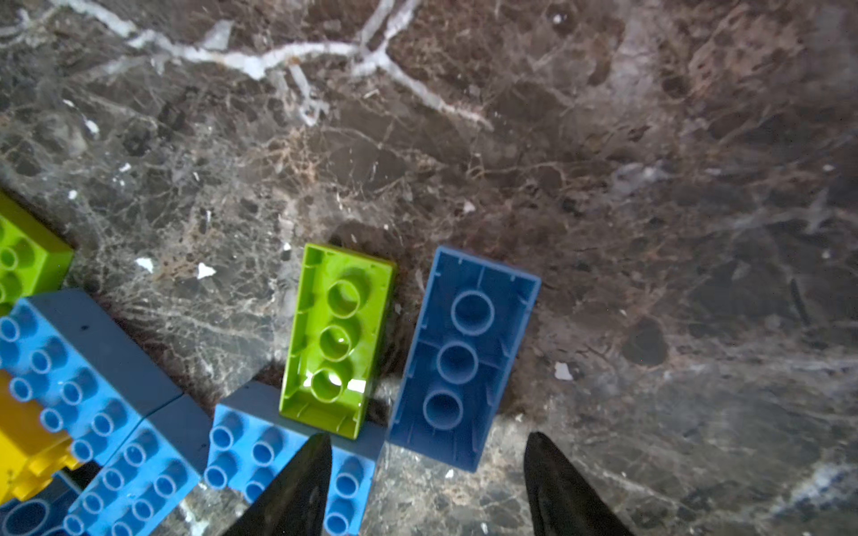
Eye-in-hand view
Query: If a tracker's offset is estimated x minus true x (rightward positive), and it put the estimate on the wide blue brick at (153, 471) when the truth was the green brick at (346, 280), is the offset positive or negative?
A: negative
B: positive
Result: A: negative
Query: Would it be false to say the green brick at (346, 280) is to the right of the wide blue brick at (153, 471) from the camera's view?
A: no
B: yes
Result: A: no
Query: Reading the image line by line, starting at the top like a page of text, which of the green brick at (346, 280) or the wide blue brick at (153, 471) comes earlier?
A: the wide blue brick
B: the green brick
Result: B: the green brick
